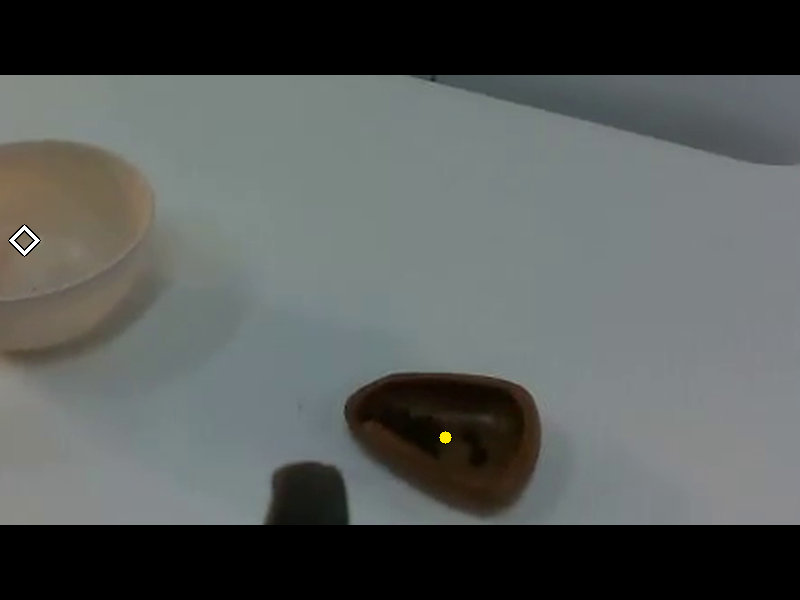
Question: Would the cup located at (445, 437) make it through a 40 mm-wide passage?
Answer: Nope

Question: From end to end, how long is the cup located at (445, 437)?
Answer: 94 mm, roughly.

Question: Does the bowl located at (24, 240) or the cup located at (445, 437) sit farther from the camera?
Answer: The bowl is the farther one.

